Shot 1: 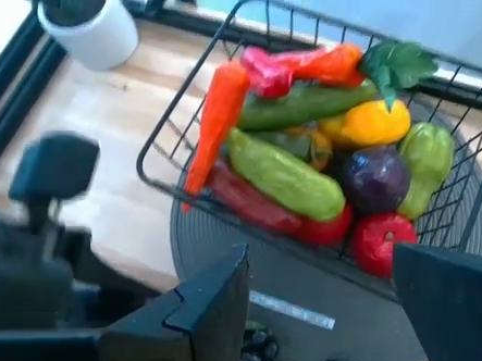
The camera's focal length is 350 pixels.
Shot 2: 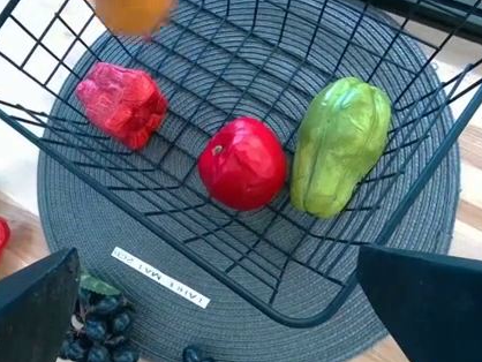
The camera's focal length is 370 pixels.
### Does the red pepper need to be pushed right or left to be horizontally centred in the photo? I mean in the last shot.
right

